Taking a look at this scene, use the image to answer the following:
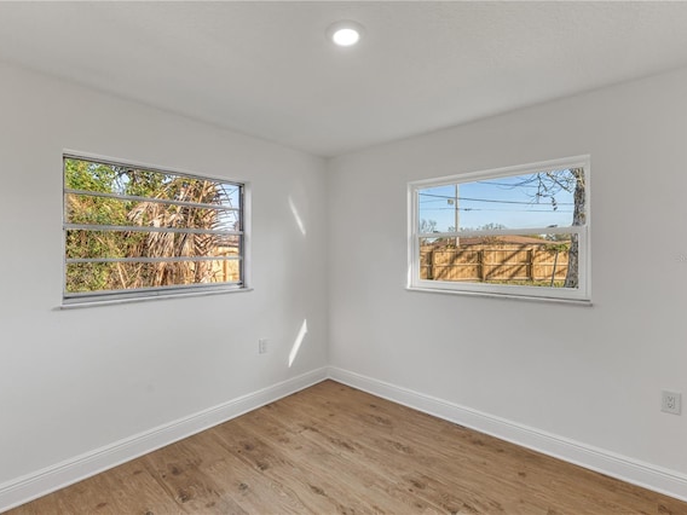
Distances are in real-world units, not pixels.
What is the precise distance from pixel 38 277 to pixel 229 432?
1.64 metres

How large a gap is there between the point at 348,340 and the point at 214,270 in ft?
5.00

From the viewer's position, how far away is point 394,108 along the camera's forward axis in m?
2.46

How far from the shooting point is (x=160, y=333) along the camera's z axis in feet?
7.97

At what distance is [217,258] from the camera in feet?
9.40

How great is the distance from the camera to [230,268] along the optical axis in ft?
9.81

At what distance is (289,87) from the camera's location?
213 cm

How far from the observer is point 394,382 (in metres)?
3.22

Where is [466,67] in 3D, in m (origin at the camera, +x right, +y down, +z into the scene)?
(0.66, -1.04, 1.93)

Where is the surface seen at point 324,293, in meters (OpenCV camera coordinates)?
(-0.21, 0.38, 3.76)

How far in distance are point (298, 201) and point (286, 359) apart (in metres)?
1.55

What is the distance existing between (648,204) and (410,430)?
213 cm

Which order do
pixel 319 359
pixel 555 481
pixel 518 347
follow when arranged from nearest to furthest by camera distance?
pixel 555 481 → pixel 518 347 → pixel 319 359

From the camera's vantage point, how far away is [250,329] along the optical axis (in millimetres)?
3035

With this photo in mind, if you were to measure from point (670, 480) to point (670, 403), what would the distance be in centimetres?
42

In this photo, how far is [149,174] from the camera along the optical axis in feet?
8.09

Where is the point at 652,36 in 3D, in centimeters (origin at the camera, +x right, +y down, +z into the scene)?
(144, -103, 169)

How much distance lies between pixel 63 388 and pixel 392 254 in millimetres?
2565

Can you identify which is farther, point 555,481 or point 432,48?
point 555,481

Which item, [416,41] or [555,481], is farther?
[555,481]

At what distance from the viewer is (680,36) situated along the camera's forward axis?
5.57 ft

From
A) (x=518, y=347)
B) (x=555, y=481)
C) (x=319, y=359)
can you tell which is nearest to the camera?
(x=555, y=481)

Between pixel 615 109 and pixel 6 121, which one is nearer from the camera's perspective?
pixel 6 121
